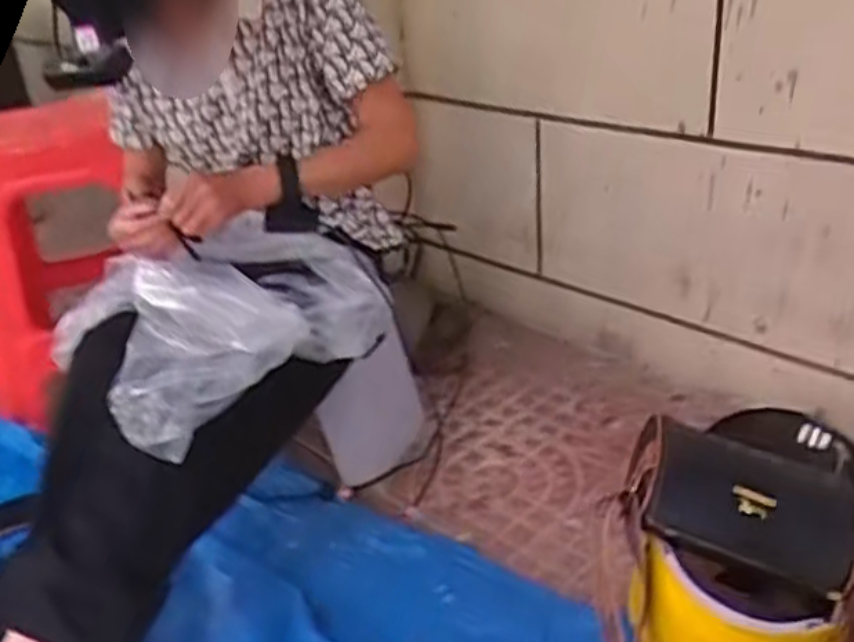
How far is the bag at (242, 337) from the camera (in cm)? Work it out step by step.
Endpoints: (108, 406), (369, 257)
Real span ≈ 35.7 cm
Span in the image = √((369 − 108)² + (406 − 257)²) = 301 px
Focal length ≈ 880 px
Depth = focal length × real span ÷ span in the image = 880 × 35.7 ÷ 301 = 104.4 cm
